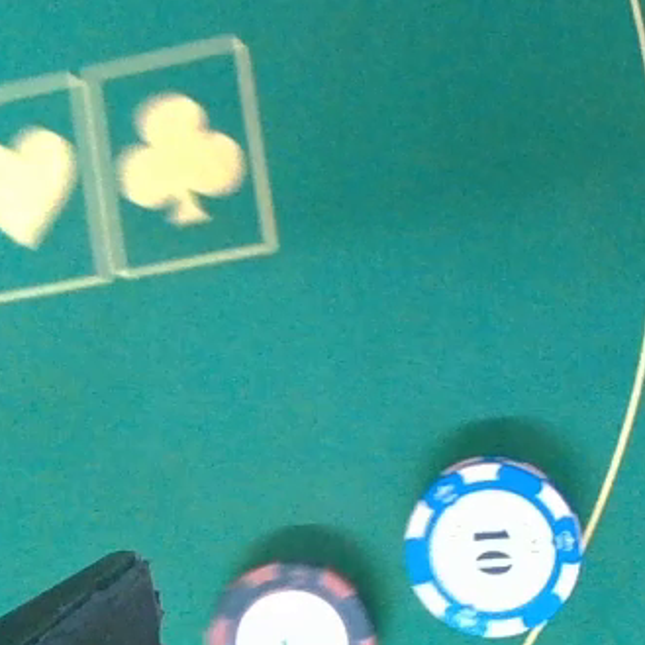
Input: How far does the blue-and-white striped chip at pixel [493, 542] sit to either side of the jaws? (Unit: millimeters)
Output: 12 right
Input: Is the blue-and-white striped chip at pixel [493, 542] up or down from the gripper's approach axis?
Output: down
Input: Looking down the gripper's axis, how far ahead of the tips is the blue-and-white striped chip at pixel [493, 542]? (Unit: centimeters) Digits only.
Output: 6.8
